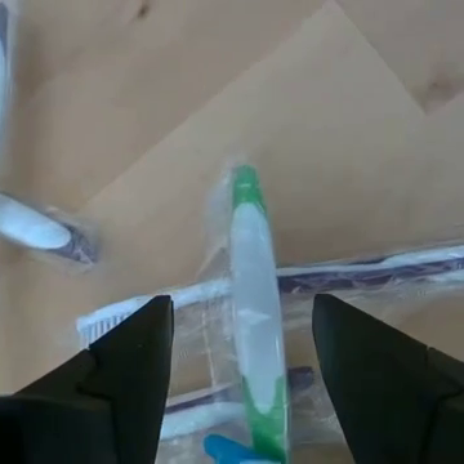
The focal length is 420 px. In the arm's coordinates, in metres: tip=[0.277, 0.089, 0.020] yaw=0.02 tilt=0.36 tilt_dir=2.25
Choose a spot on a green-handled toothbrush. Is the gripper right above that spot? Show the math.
Green-handled toothbrush: pixel (253, 297)
Where the gripper would land: (246, 298)
Error right in the image ≈ 0.002 m
Error up in the image ≈ 0.001 m
Image right, in the arm's axes = (cos(yaw), sin(yaw)) = (cos(0.02), sin(0.02)) = (1.000, 0.020)
Image up, in the arm's axes = (-sin(yaw), cos(yaw)) = (-0.020, 1.000)
Move = error right × image right + error up × image up = 0.002 × (1.000, 0.020) + 0.001 × (-0.020, 1.000) = (0.002, 0.001) m
New position = tip + move = (0.277, 0.089) + (0.002, 0.001) = (0.279, 0.090) m
Distance to move = √(0.002² + 0.001²) = 0.002 m
Lined up (within 0.02 m)? 0.002 < 0.02, so yes
